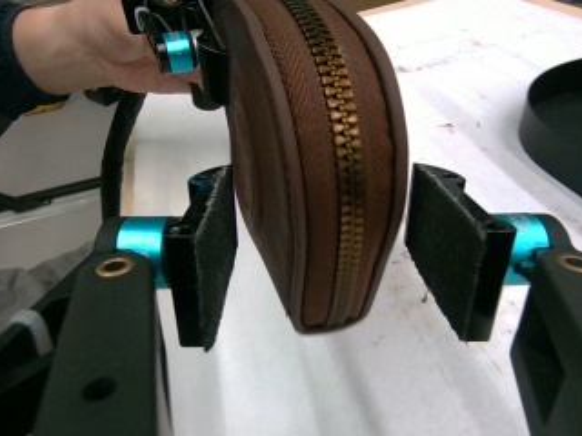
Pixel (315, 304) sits 12.0 cm from the camera.
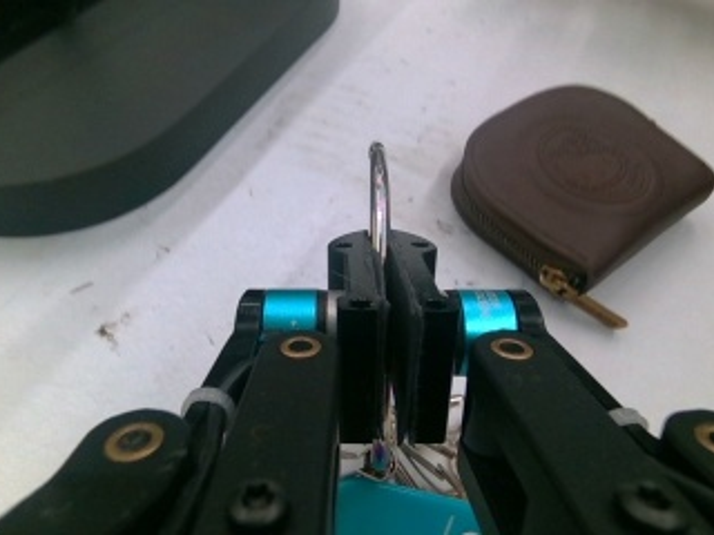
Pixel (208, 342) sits 17.6 cm from the camera.
